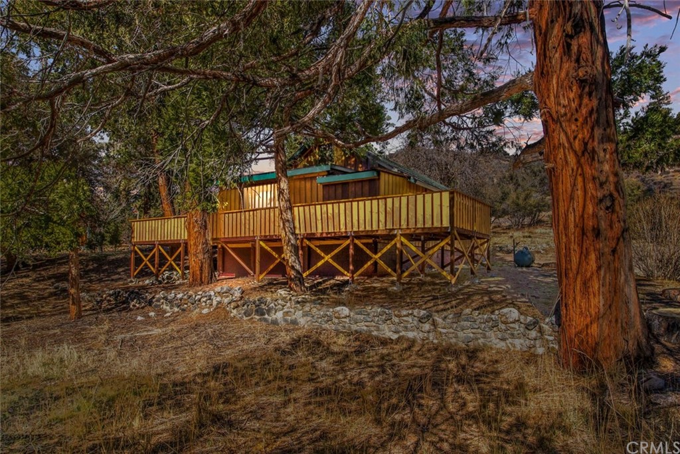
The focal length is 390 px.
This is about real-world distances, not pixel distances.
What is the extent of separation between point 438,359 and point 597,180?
4.01 metres

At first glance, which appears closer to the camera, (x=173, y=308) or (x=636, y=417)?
(x=636, y=417)

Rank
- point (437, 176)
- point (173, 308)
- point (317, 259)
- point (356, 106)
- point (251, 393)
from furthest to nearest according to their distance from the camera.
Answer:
point (437, 176) → point (317, 259) → point (173, 308) → point (356, 106) → point (251, 393)

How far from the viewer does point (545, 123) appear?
514 centimetres

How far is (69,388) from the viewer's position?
20.3 ft

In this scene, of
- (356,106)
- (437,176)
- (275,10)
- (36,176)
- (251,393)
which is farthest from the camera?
(437,176)

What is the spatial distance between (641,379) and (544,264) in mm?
12653

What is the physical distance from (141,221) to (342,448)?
19.2 m

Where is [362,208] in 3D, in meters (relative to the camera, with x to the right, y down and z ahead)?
(0.78, -0.63, 13.41)

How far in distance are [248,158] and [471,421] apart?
17.4 feet

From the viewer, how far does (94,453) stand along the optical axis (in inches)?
157

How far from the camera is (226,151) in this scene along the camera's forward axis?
678cm

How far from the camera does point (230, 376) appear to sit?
6.43 metres

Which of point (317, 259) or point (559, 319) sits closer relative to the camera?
point (559, 319)

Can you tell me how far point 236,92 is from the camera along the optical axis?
23.1ft

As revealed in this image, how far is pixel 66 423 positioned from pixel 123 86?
4813 mm

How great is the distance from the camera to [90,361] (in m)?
7.78

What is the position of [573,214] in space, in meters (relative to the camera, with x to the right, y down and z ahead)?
(2.90, -0.16, 4.89)

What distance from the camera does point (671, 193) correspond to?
40.5 feet

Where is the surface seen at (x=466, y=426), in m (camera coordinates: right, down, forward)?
(1.43, 2.25, 4.45)

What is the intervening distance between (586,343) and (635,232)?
931 centimetres

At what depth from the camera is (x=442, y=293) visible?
1099 cm

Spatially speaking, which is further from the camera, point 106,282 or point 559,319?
point 106,282
